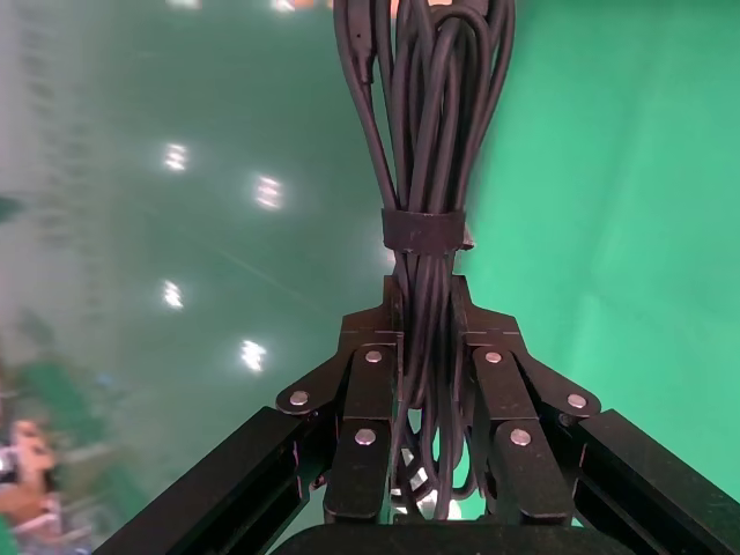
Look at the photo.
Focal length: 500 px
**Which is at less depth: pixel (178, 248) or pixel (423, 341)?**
pixel (423, 341)

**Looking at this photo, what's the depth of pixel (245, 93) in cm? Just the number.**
50.0

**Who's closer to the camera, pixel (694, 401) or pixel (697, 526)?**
pixel (697, 526)

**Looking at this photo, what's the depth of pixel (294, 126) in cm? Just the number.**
46.7

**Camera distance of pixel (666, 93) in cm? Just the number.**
30.3

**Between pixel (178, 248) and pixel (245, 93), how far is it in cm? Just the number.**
22.4

